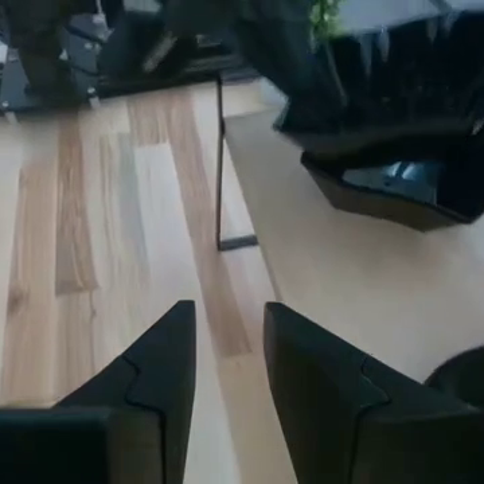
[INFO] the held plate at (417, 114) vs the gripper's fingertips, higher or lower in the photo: higher
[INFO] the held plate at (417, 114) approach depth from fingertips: 11 centimetres
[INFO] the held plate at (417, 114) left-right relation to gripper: right
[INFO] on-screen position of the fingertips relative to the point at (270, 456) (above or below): above
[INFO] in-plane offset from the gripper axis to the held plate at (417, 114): right: 10 centimetres, up: 4 centimetres
